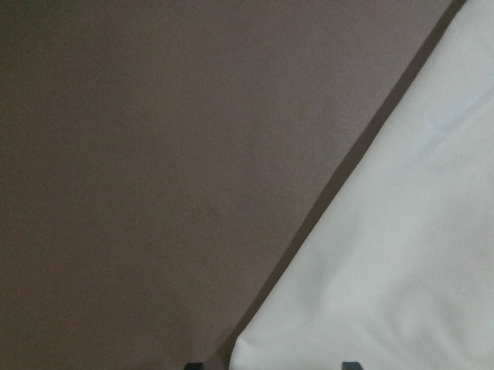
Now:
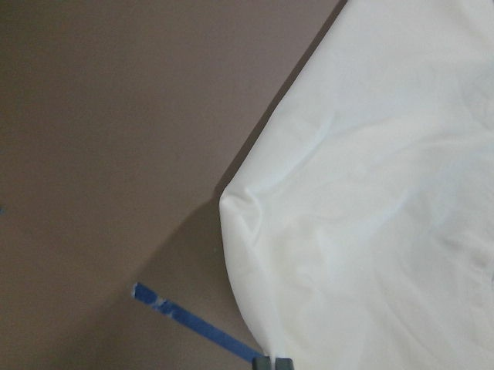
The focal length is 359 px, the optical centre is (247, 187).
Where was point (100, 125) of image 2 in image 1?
[102, 167]
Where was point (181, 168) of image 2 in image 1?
[223, 234]
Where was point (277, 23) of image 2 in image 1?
[369, 20]
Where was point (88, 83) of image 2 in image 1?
[87, 104]
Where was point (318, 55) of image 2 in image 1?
[428, 65]
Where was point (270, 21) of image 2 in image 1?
[359, 17]
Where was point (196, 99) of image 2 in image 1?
[249, 128]
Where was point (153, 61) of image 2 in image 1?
[187, 72]
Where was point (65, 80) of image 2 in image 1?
[53, 99]
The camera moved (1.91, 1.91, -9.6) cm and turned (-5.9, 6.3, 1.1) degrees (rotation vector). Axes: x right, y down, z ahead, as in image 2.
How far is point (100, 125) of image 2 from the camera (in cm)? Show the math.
In image 1: (102, 167)
Lens distortion: small
Without the rotation = (102, 167) rotated by (5.9, -6.3, -1.1) degrees = (51, 131)
Parallax in x = 51 − 100 = -49 px
Pixels from centre = 51 − 247 = -196 px
Depth = (focal length × move right − pixels from centre × move ahead) ÷ parallax = (359 × 1.91 − (-196) × (-9.6)) ÷ (-49) = (685.69 − 1881.6) ÷ (-49) = -1195.91 ÷ (-49) = 24.4 cm
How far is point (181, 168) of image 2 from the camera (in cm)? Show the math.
In image 1: (223, 234)
Lens distortion: small
Without the rotation = (223, 234) rotated by (5.9, -6.3, -1.1) degrees = (184, 198)
Parallax in y = 198 − 168 = 30 px
Pixels from centre = 198 − 187 = 11 px
Depth = (focal length × move down − pixels from centre × move ahead) ÷ parallax = (359 × 1.91 − 11 × (-9.6)) ÷ 30 = (685.69 − (-105.6)) ÷ 30 = 791.29 ÷ 30 = 26.4 cm
